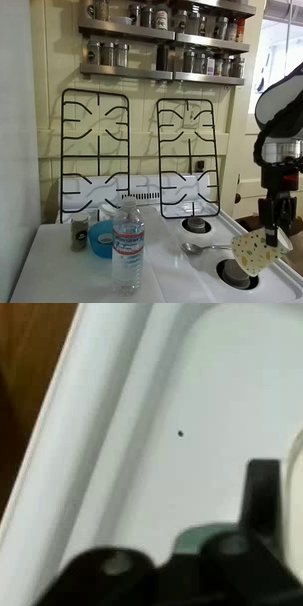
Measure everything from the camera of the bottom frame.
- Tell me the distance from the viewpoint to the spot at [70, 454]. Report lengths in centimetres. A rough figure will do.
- Maybe 26 centimetres.
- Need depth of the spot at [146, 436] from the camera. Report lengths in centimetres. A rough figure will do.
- 27 centimetres, roughly.
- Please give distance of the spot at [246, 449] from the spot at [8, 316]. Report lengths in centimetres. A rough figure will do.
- Straight line: 95 centimetres.
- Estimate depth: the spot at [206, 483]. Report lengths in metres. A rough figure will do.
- Depth: 0.28 metres.
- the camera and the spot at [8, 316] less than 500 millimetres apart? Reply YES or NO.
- NO
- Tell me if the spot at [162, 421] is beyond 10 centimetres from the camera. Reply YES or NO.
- YES
